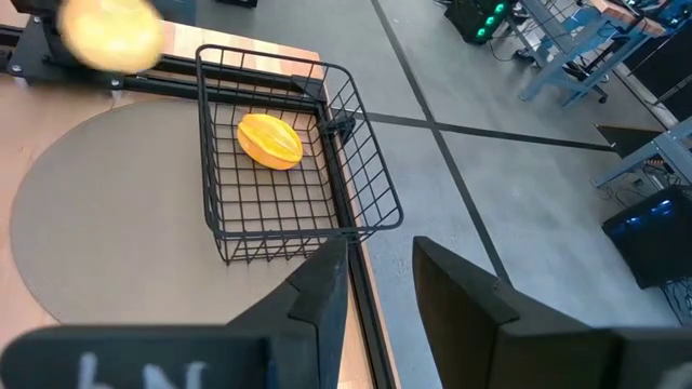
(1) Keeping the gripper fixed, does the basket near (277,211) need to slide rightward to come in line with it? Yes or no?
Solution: yes
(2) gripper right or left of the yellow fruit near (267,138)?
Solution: right
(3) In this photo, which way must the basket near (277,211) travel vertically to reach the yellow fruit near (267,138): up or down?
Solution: up
